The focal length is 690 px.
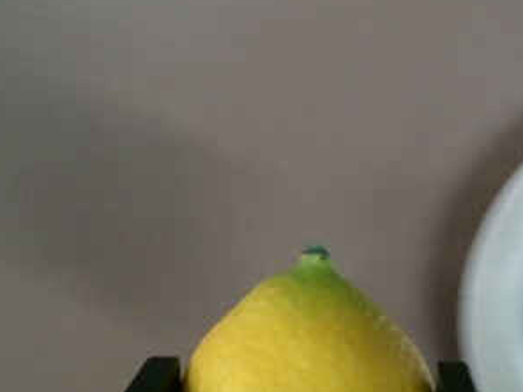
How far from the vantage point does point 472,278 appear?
28.4 cm

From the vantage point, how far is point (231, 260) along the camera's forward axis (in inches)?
12.62

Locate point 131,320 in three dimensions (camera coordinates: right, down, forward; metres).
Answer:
(-0.059, 0.057, 0.332)

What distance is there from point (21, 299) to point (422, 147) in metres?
0.198

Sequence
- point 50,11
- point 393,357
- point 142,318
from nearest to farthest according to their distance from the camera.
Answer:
point 393,357 → point 50,11 → point 142,318

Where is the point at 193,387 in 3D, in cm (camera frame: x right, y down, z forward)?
(-1.4, 4.1, 15.3)

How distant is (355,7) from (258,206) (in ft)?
0.322

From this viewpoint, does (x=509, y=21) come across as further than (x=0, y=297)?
No

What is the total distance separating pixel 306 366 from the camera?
0.140 meters

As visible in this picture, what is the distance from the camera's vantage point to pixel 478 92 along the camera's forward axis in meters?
0.292

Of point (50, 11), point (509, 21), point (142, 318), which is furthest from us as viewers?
point (142, 318)

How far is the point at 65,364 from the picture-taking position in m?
0.340

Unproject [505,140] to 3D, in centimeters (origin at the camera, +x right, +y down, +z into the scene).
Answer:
(10.9, -2.5, 29.5)

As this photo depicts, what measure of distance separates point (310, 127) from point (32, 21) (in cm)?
13.0

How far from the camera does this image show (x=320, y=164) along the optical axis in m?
0.307

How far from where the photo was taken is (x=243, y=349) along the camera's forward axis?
148 mm

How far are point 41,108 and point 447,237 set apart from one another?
191mm

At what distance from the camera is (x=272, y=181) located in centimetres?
31.1

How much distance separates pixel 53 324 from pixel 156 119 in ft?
0.356

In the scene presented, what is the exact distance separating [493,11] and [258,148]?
12.0cm

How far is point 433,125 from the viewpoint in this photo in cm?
29.8

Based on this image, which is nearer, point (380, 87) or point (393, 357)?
point (393, 357)

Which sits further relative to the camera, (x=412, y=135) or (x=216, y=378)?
(x=412, y=135)
